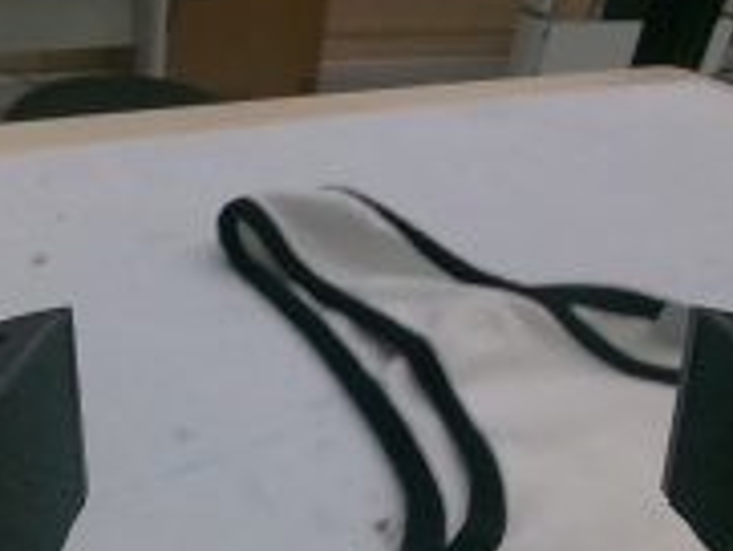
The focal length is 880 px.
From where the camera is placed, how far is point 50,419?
0.093m

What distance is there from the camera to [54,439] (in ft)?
0.307

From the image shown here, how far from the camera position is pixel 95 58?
6.383 ft

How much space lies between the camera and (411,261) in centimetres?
32.9

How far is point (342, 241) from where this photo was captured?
33.3 cm

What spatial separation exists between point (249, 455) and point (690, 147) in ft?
1.258

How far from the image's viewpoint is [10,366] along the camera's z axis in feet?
0.274

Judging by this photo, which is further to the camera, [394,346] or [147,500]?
[394,346]

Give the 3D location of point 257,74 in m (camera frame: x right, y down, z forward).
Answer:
(-0.279, -0.499, 2.248)

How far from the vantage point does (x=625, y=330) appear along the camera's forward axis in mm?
310

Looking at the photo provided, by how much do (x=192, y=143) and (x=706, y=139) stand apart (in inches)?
12.04

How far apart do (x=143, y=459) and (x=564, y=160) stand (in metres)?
0.309

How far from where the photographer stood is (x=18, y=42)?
5.588ft

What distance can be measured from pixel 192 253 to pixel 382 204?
9.5 cm

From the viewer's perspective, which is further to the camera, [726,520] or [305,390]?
[305,390]

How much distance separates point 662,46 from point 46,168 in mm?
1359

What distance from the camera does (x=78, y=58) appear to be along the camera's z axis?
1.949 metres

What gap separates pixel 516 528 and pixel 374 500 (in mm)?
35

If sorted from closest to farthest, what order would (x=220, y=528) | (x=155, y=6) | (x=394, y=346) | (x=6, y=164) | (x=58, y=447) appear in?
(x=58, y=447) → (x=220, y=528) → (x=394, y=346) → (x=6, y=164) → (x=155, y=6)

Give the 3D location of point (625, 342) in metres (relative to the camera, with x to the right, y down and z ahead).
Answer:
(0.087, 0.023, 0.303)

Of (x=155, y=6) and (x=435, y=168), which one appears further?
(x=155, y=6)

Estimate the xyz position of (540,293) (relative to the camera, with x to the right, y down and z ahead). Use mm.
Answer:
(62, 7, 324)

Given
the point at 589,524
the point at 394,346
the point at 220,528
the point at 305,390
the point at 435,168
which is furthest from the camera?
the point at 435,168
